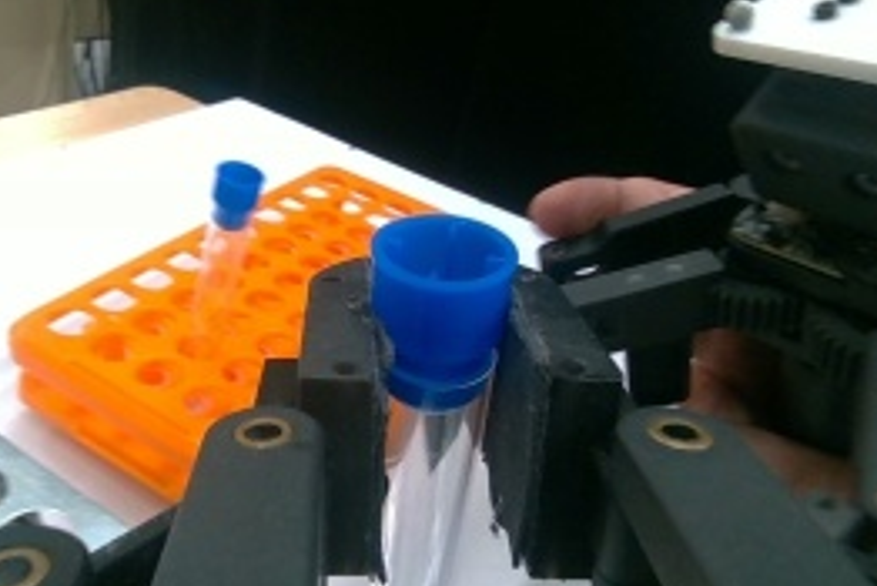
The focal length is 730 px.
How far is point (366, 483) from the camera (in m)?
0.083
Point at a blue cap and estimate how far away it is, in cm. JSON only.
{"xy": [443, 256], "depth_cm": 11.1}
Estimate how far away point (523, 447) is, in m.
0.086
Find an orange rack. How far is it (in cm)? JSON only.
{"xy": [135, 373], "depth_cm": 26.6}
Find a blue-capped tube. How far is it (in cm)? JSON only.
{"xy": [235, 175], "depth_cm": 23.8}
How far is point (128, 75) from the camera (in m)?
1.471
